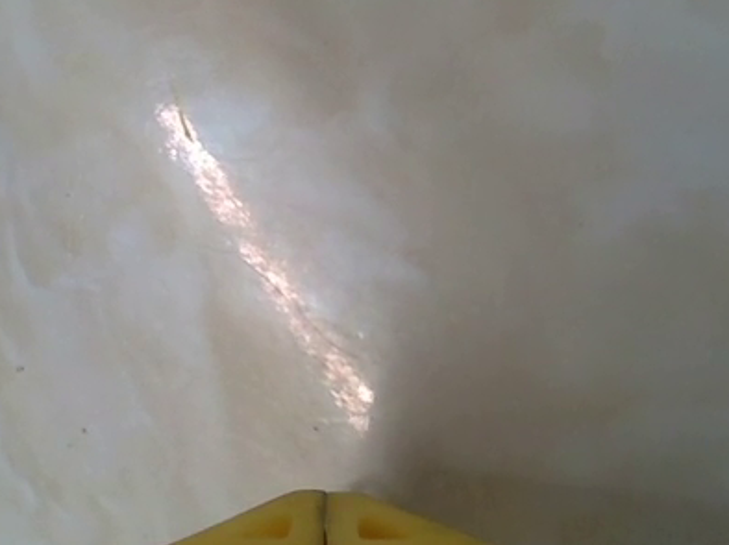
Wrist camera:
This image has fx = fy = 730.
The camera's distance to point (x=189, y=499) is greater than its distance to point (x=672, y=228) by 3cm.
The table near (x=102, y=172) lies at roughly 11cm from the camera.
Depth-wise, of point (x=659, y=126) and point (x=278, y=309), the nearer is point (x=659, y=126).
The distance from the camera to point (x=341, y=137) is 10cm.
